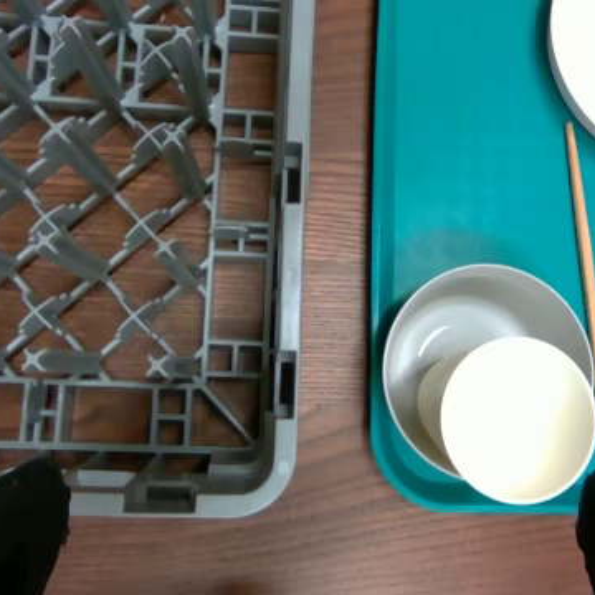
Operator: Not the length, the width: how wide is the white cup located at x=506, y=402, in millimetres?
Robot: 74 millimetres.
